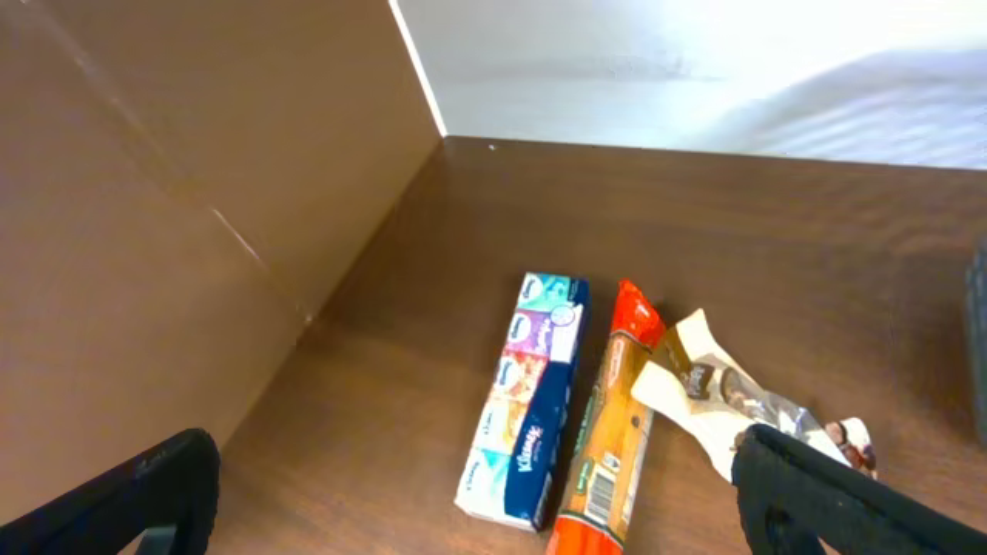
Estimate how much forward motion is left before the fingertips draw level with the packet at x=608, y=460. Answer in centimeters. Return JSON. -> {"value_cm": 25.3}
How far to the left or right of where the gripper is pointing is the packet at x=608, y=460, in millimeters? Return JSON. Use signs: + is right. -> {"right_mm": 100}
